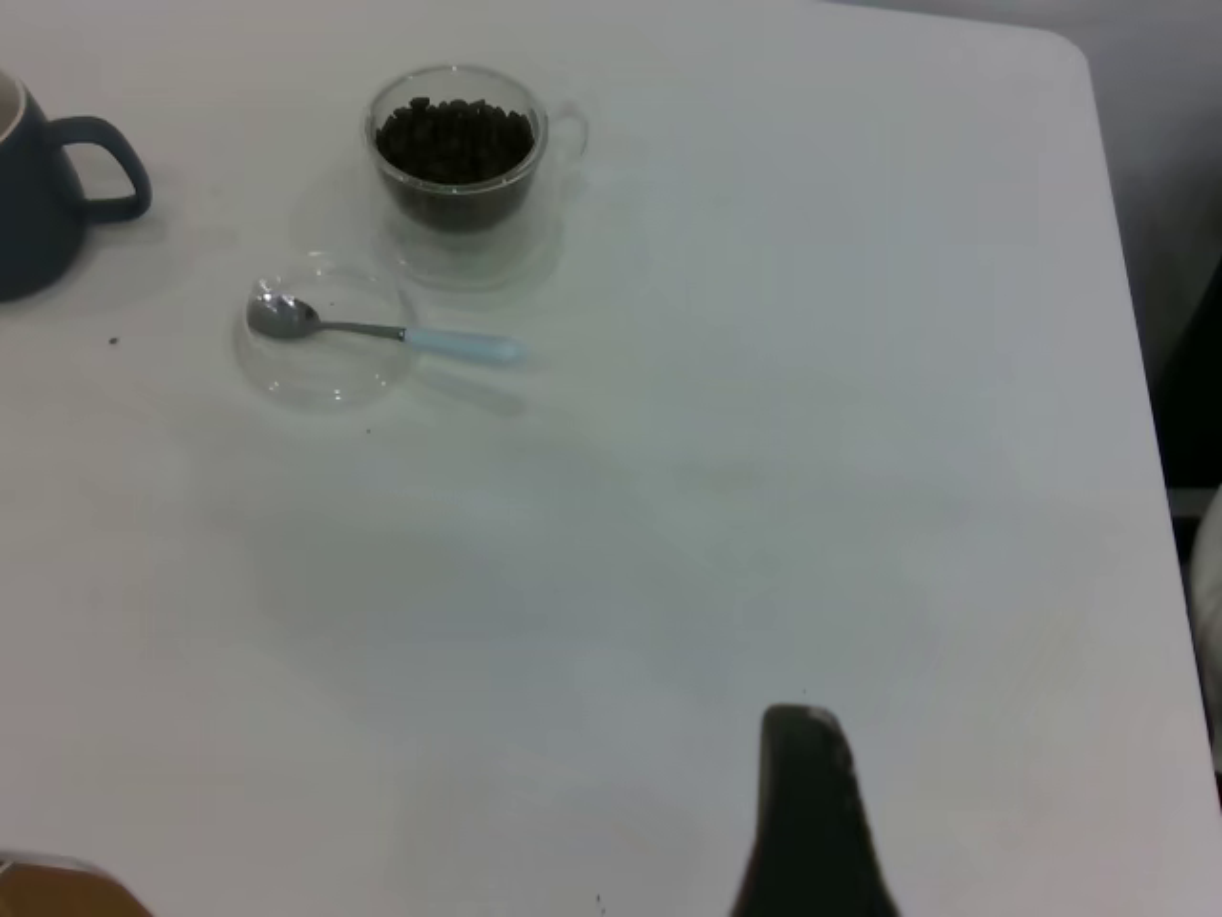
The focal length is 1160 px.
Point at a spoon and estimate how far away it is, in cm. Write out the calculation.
Location: (281, 316)
Edge pixels: (246, 307), (506, 362)
Span in the image = sqrt((506 - 246)**2 + (362 - 307)**2) = 266 px
Actual span ~ 12.8 cm
Distance = focal length * actual span / span in the image = 1160 * 12.8 / 266 = 55.8 cm
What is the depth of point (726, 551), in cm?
51.9
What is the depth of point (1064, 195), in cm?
65.0
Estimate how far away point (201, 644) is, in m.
0.481
